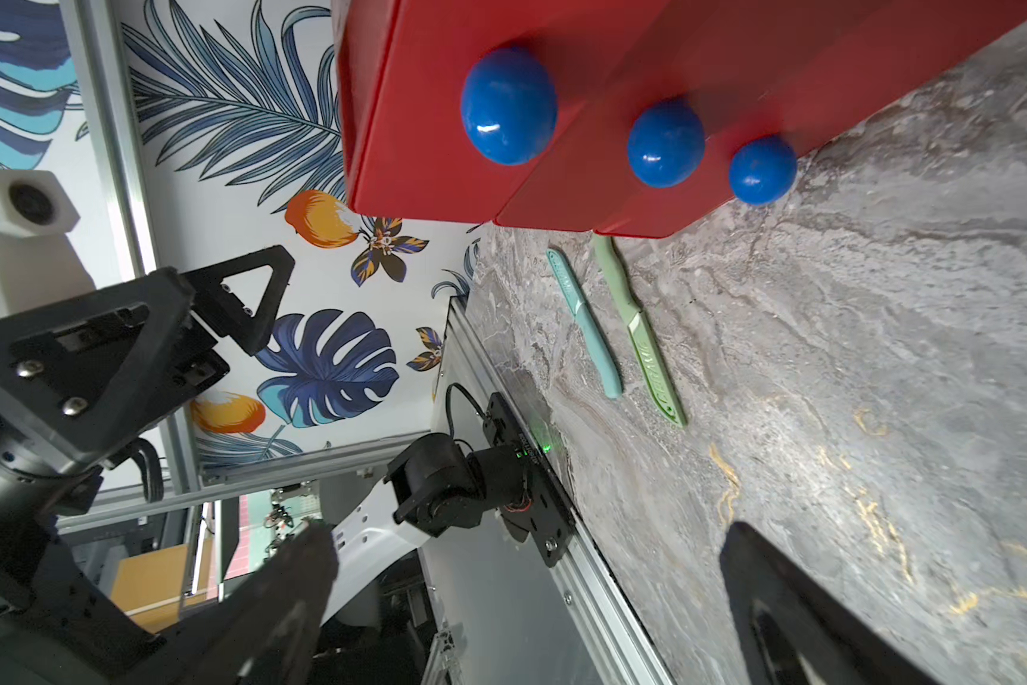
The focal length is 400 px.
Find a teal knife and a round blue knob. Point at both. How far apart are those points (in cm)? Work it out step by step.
Teal knife: pixel (577, 306), depth ≈ 38.9 cm
Round blue knob: pixel (510, 92), depth ≈ 11.7 cm
Offset in the image plane ≈ 7.1 cm
Depth offset = 38.9 - 11.7 = 27.2 cm
Distance = √(offset in the image plane² + depth offset²) = √(7.1² + 27.2²) = 28.1 cm
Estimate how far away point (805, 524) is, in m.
0.228
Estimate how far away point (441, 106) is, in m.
0.138
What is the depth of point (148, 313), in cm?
19.7
